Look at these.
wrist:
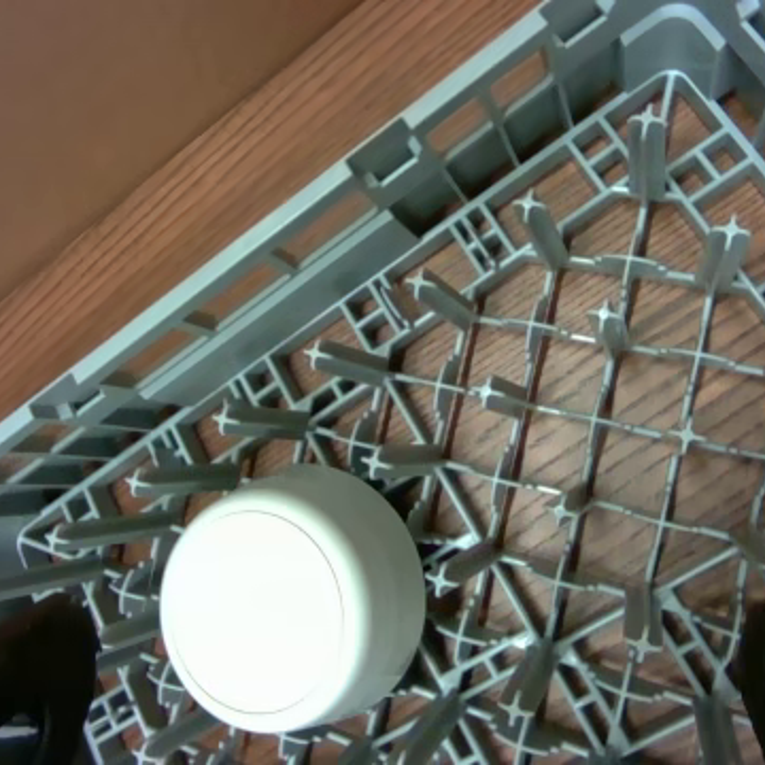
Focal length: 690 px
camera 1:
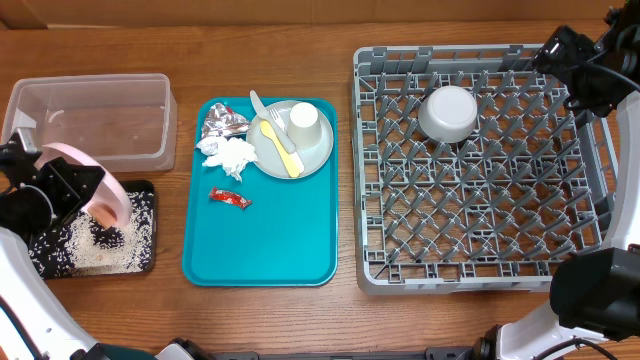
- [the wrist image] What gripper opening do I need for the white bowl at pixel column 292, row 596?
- ~11.2cm.
